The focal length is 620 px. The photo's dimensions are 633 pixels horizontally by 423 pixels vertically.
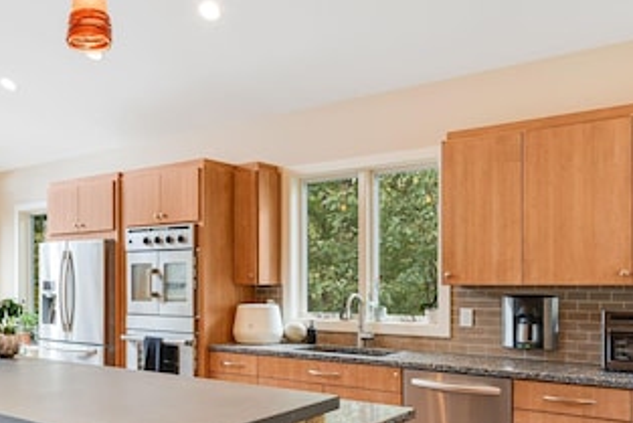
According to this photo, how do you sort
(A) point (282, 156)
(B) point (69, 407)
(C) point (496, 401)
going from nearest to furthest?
1. (B) point (69, 407)
2. (C) point (496, 401)
3. (A) point (282, 156)

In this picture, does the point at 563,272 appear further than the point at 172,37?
No

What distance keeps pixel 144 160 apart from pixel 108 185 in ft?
2.34

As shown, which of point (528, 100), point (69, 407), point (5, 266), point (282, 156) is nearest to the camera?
point (69, 407)

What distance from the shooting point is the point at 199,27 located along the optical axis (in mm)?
4258

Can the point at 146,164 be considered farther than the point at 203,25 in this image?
Yes

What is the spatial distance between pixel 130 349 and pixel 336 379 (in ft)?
5.89

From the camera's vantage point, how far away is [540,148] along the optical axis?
3690 millimetres

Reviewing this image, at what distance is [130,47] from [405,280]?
2.58 meters

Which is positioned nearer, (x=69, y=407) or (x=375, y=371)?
(x=69, y=407)

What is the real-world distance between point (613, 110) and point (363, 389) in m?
1.95

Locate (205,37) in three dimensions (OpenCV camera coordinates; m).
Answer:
(-0.78, -1.18, 4.34)

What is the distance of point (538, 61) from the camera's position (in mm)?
4096

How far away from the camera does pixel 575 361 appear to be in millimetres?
3784

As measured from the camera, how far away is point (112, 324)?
187 inches

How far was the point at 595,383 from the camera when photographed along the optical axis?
3.18 meters

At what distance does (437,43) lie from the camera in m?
4.10

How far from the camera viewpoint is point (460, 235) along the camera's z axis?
388 cm

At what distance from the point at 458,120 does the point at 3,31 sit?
3419mm

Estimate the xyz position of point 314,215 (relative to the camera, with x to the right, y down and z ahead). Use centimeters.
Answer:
(-4, 4, 493)

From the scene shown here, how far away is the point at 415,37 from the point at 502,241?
1.33 meters

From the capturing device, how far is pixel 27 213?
6719mm

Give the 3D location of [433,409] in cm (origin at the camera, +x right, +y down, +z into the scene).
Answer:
(63, 110, 353)
